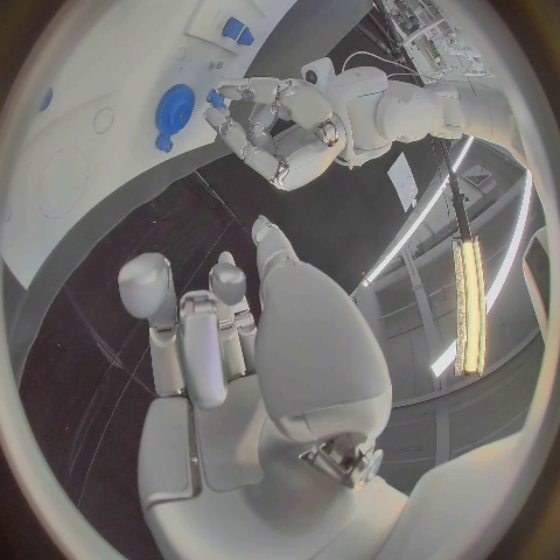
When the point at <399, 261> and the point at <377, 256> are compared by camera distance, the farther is the point at <399, 261>.
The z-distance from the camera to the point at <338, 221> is 0.89 metres.
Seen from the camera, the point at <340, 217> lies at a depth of 0.89 metres.
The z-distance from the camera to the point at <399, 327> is 2.27 metres.
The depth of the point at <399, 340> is 2.21 metres.
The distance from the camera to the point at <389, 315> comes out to 2.47 metres.
